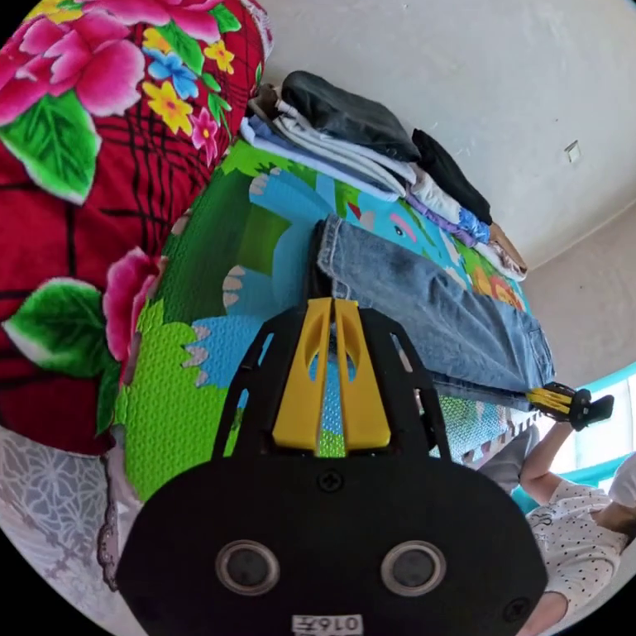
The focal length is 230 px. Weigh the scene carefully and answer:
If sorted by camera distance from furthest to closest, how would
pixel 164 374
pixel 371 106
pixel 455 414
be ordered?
1. pixel 371 106
2. pixel 455 414
3. pixel 164 374

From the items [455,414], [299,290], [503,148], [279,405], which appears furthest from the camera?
[503,148]

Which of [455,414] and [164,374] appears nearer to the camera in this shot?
[164,374]

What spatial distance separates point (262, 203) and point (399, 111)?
82.7 cm

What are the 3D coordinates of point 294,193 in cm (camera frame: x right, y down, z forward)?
(-5.1, -24.3, 41.5)

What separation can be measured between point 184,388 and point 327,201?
1.444 ft

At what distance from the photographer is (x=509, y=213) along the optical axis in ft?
3.648

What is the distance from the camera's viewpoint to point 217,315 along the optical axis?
0.252 metres

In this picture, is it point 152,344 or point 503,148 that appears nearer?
point 152,344

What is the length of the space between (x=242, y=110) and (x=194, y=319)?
0.416 metres

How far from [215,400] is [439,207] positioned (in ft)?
2.667

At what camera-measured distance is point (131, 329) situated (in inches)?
5.93

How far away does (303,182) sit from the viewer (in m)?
0.450

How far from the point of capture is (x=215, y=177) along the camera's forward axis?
326 mm

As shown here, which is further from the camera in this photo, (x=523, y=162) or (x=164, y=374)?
(x=523, y=162)

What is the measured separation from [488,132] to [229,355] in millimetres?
1342

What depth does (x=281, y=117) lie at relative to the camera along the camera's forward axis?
14.36 inches

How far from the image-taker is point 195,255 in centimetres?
26.1

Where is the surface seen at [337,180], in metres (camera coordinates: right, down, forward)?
(0.046, -0.347, 0.525)

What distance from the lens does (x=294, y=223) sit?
380mm

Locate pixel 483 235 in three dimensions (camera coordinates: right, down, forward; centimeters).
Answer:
(65.4, -31.7, 73.6)

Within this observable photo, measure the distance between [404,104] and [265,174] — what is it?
2.524 ft

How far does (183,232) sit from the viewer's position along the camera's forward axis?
26.1cm
